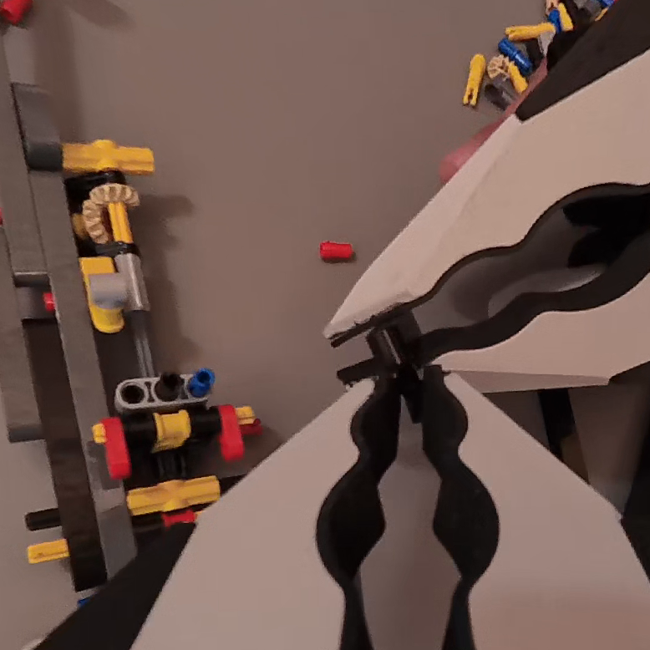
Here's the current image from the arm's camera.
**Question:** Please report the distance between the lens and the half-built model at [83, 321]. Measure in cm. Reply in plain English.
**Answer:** That's 19.2 cm.

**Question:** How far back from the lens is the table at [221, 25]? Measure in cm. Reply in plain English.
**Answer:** Maybe 26.5 cm.

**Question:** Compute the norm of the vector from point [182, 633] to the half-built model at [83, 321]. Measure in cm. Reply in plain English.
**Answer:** Approximately 13.0 cm.

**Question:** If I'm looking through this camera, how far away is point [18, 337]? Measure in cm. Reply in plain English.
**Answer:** 18.5 cm or so.

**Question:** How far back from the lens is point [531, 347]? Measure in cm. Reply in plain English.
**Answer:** It's about 15.3 cm away.

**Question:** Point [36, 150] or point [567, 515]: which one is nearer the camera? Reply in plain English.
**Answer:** The nearer one is point [567, 515].

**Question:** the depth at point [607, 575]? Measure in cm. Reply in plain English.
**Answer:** About 7.8 cm from the camera.

